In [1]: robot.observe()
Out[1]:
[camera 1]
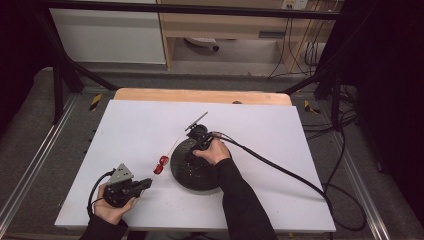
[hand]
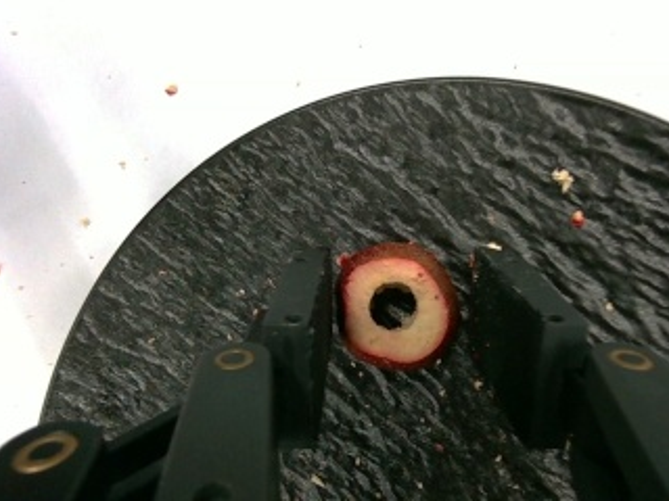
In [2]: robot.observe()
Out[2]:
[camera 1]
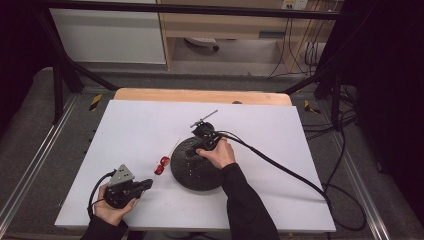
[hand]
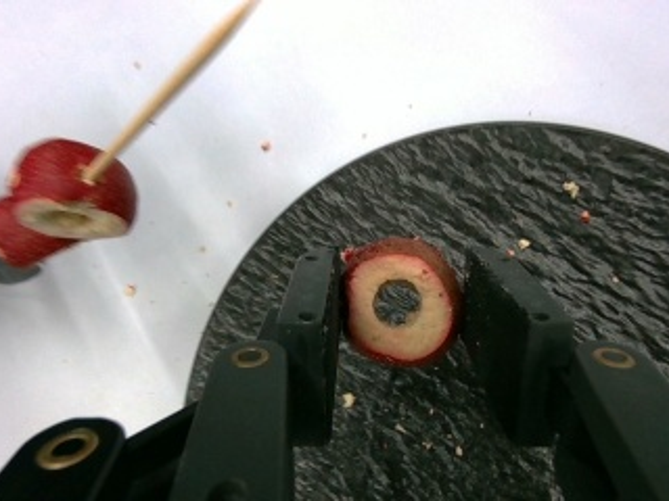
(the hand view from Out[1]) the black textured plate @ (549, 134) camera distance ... 11 cm
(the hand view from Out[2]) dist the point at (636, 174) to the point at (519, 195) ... 4 cm
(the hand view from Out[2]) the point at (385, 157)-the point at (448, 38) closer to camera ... the point at (385, 157)
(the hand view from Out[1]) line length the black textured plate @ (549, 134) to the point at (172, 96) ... 13 cm
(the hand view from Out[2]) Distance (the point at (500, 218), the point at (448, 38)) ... 10 cm
